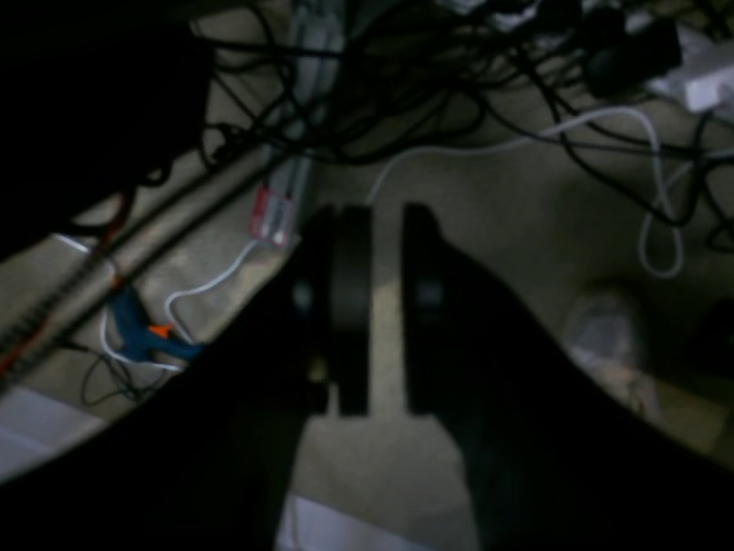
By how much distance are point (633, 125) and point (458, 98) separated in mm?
171

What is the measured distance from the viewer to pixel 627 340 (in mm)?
534

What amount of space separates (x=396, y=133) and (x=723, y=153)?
321mm

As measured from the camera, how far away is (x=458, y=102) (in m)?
0.494

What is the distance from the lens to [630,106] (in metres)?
0.467

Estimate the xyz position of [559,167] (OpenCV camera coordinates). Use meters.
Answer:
(0.199, -0.112, 0.509)

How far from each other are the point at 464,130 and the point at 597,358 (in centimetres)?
28.2

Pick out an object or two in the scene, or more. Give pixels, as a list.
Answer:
- power strip (666, 85)

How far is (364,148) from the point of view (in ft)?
1.734

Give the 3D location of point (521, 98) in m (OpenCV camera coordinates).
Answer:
(0.150, -0.172, 0.481)

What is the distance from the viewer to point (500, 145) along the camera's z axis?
0.508 meters

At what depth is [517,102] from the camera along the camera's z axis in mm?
484

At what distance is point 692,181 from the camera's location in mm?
492

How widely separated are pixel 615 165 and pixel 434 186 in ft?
0.605

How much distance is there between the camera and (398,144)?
52.2cm
